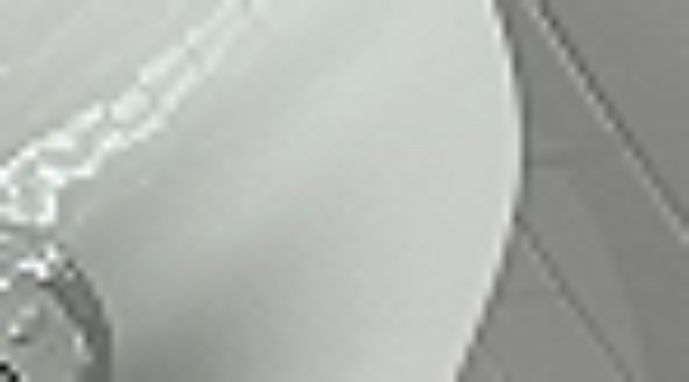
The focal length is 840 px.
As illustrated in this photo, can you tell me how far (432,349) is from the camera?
0.256 m

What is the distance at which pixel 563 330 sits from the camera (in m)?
0.476

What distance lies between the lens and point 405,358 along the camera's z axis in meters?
0.251

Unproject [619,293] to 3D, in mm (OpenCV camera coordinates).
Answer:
(129, 48, 437)

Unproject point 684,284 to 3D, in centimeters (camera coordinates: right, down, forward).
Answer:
(15.0, 4.1, 41.3)

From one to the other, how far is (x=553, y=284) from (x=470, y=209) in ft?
0.660

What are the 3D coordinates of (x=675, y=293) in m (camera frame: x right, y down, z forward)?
(0.148, 0.046, 0.420)

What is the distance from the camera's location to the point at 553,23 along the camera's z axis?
0.362m

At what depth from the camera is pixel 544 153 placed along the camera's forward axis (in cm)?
40.6

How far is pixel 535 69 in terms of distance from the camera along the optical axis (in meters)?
0.380

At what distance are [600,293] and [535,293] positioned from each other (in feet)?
0.117

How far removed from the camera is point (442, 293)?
0.854 feet

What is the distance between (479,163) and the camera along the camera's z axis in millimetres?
279

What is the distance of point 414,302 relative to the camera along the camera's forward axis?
0.257 m
